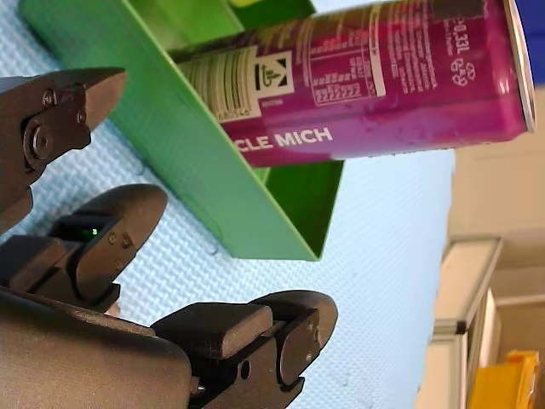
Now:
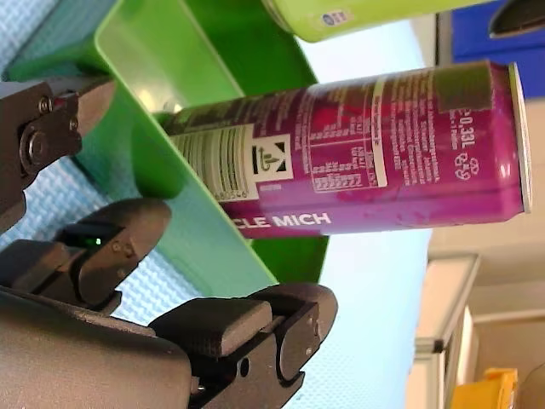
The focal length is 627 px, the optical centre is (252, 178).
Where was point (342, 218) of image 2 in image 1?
[343, 133]
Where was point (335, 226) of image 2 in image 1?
[337, 143]
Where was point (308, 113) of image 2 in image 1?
[309, 31]
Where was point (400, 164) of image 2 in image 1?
[398, 71]
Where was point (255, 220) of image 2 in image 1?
[258, 140]
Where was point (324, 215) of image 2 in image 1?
[325, 130]
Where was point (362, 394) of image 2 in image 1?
[379, 357]
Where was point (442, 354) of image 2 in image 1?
[465, 335]
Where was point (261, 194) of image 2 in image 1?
[263, 111]
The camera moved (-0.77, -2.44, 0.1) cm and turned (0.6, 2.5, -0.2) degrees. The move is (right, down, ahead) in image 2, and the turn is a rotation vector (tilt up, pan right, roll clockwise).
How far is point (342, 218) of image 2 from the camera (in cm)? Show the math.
Same point in image 1: (343, 133)
Lens distortion: small
Without the rotation = (343, 133) rotated by (-0.6, -2.5, 0.2) degrees = (315, 140)
Shift in y = 140 − 218 = -78 px
Pixels from centre = 140 − 178 = -38 px
Depth = (focal length × move down − pixels from centre × move ahead) ÷ shift = (627 × (-2.44) − (-38) × 0.1) ÷ (-78) = (-1529.88 − (-3.8)) ÷ (-78) = -1526.08 ÷ (-78) = 19.6 cm
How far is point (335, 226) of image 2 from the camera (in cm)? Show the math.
Same point in image 1: (337, 143)
Lens distortion: small
Without the rotation = (337, 143) rotated by (-0.6, -2.5, 0.2) degrees = (309, 150)
Shift in y = 150 − 226 = -76 px
Pixels from centre = 150 − 178 = -28 px
Depth = (focal length × move down − pixels from centre × move ahead) ÷ shift = (627 × (-2.44) − (-28) × 0.1) ÷ (-76) = (-1529.88 − (-2.8)) ÷ (-76) = -1527.08 ÷ (-76) = 20.1 cm
